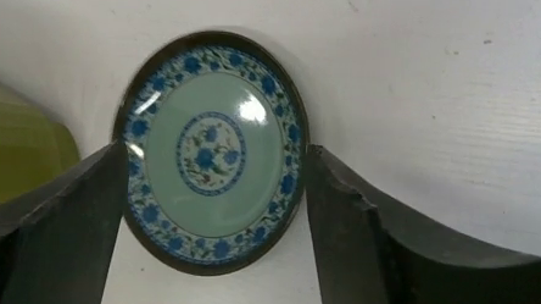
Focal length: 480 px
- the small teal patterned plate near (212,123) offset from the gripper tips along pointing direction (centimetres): 10.4
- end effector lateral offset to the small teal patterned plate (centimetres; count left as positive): +0.9
